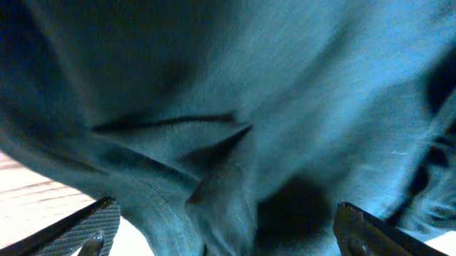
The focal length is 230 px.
> How much reach is still needed along the approach axis to get level with the dark garment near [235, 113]?
0.036 meters
> vertical distance from gripper axis to the dark garment (tool frame)?
0.028 meters up
